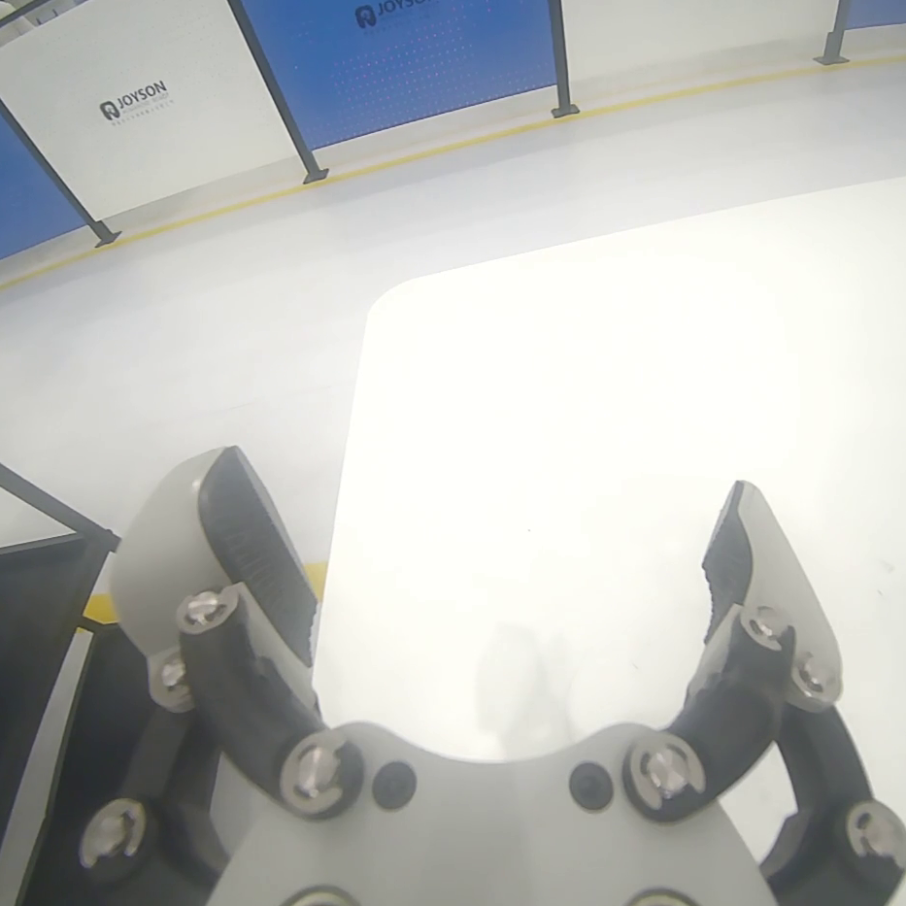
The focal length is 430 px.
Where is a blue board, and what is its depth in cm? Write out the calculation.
Location: (369, 42)
Edge pixels: (263, 49), (552, 49)
Size in the image = 552 - 263 = 289 px
Actual size ≈ 128.5 cm
Distance from the camera = focal length * actual size / size in the image = 430 * 128.5 / 289 = 191.2 cm
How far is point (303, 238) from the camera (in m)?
2.084
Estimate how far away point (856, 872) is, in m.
0.064
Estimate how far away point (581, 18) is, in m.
1.899
